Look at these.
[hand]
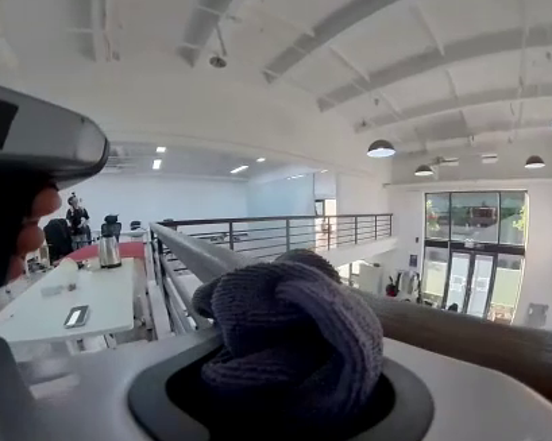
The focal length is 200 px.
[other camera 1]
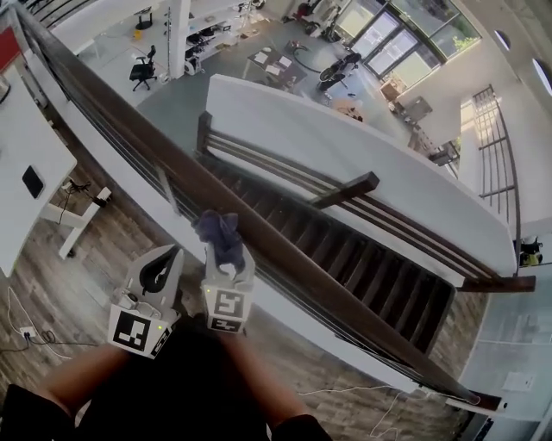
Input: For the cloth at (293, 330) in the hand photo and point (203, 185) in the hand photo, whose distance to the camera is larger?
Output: point (203, 185) in the hand photo
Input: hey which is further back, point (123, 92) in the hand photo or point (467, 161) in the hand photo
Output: point (467, 161) in the hand photo
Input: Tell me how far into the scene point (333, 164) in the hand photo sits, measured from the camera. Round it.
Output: 4.5m
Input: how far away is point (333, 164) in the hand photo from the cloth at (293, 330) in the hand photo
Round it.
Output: 4.8m
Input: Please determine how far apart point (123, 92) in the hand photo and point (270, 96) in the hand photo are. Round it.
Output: 2.4m
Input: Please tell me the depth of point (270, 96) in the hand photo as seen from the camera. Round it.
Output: 3.4m
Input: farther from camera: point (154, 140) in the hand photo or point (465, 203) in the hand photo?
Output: point (465, 203) in the hand photo
